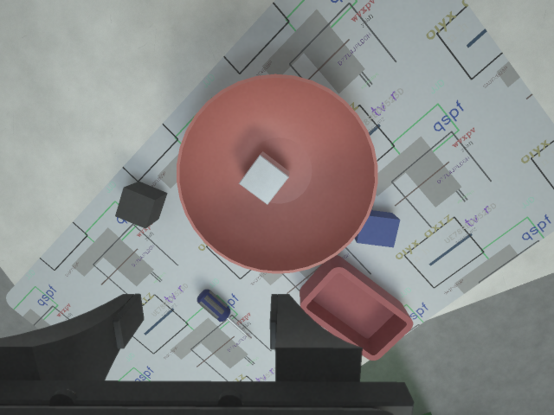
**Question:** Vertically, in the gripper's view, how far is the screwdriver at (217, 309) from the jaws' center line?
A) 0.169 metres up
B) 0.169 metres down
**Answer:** B) 0.169 metres down

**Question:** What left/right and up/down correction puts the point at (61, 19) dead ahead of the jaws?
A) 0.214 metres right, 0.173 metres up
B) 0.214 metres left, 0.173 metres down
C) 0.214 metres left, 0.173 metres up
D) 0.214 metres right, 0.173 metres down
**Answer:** C) 0.214 metres left, 0.173 metres up

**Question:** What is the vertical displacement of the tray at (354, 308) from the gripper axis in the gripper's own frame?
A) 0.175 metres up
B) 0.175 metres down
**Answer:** B) 0.175 metres down

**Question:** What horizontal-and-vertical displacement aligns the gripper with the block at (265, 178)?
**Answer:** 0.010 metres right, 0.007 metres up

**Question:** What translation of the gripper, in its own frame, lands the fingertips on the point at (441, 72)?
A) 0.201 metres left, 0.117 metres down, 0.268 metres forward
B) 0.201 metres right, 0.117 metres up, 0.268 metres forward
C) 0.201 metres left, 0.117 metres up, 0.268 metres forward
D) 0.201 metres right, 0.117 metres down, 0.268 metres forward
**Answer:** B) 0.201 metres right, 0.117 metres up, 0.268 metres forward

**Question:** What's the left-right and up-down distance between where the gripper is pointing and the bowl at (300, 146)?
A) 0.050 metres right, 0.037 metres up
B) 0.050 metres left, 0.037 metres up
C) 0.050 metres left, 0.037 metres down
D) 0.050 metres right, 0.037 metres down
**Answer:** A) 0.050 metres right, 0.037 metres up

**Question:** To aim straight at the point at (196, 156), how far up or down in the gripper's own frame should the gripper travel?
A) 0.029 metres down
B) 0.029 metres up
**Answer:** B) 0.029 metres up

